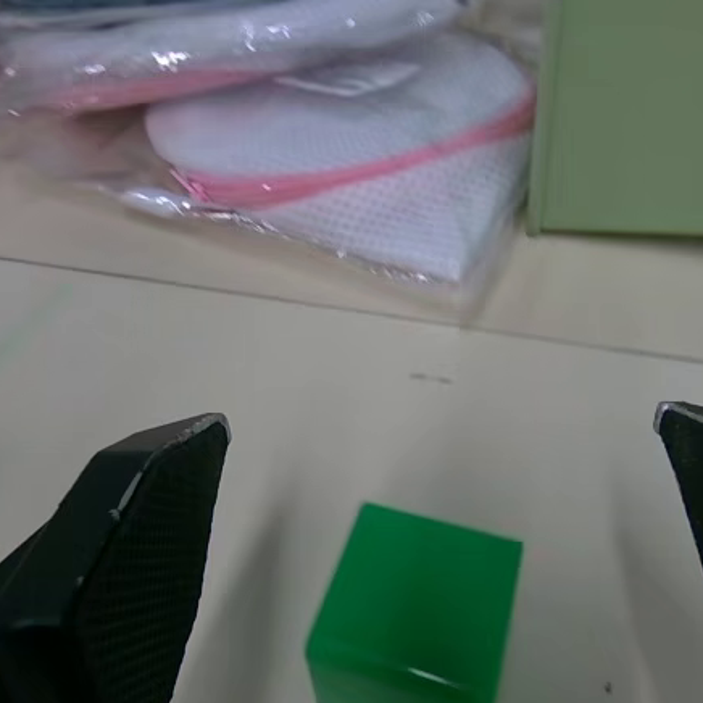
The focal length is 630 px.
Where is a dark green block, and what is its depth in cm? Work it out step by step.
Pixel: (415, 626)
Edges: (322, 605), (504, 654)
Span in the image = sqrt((504 - 322)^2 + (654 - 605)^2) = 188 px
Real span ≈ 2.8 cm
Depth = focal length * real span / span in the image = 630 * 2.8 / 188 = 9.4 cm
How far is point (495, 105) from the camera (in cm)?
22.1
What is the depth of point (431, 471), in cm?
15.2
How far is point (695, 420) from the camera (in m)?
0.093
